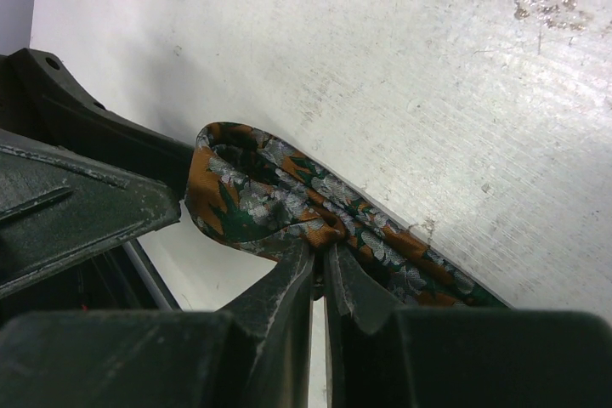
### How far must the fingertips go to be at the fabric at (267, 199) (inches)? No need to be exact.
about 1 inch

